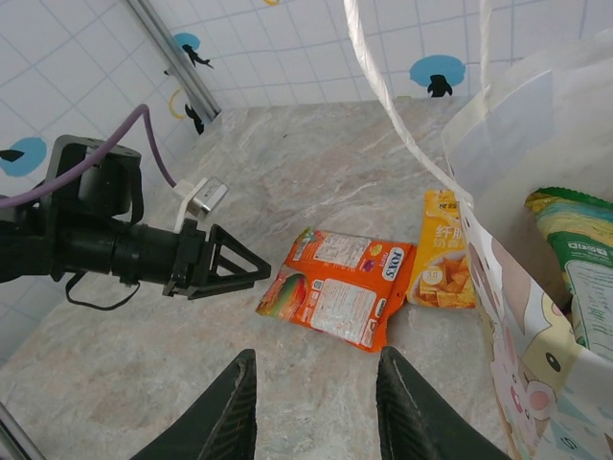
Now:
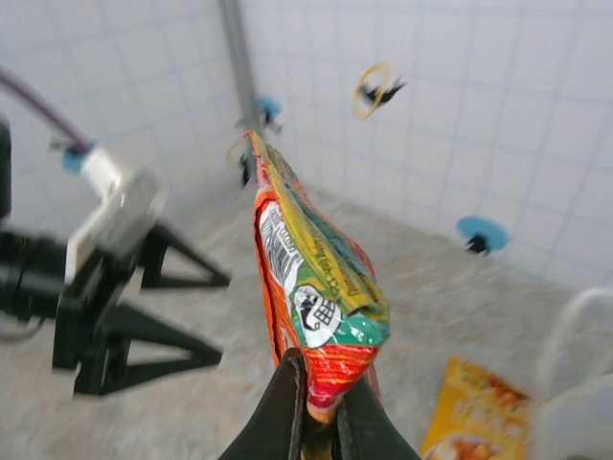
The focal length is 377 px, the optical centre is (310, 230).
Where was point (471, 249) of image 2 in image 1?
[433, 97]
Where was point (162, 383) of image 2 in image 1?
[173, 327]
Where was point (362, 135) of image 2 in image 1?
[283, 25]
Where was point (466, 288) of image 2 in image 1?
[436, 132]
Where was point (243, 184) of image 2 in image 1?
[200, 130]
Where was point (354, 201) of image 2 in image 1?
[307, 102]
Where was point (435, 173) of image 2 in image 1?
[367, 31]
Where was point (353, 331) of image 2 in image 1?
moved
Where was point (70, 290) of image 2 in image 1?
moved
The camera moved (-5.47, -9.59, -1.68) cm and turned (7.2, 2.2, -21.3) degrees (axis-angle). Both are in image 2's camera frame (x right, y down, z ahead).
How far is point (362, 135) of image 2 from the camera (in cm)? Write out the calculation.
In image 1: (283, 25)
Lens distortion: small
With the camera's turn undone = (283, 25) rotated by (-7.2, -2.2, 21.3) degrees = (334, 83)
Shift in y = 83 - 135 = -52 px
Pixels from centre = 83 - 230 = -147 px
Depth = (focal length * move down - pixels from centre * move ahead) / shift = (377 * (-9.59) - (-147) * (-1.68)) / (-52) = (-3615.43 - 246.96) / (-52) = -3862.39 / (-52) = 74.3 cm
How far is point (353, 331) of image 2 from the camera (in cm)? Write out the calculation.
In image 1: it moved, so can't triangulate
Depth by eye ≈ 6.8 cm
